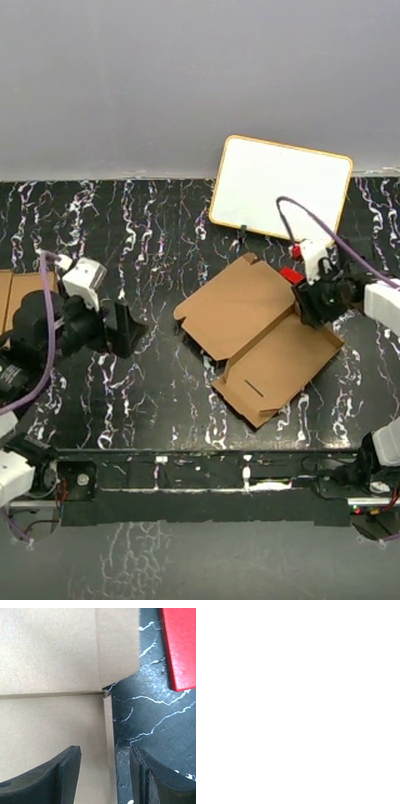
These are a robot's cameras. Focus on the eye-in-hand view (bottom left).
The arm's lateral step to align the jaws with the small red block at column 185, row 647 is 6.2 centimetres right.
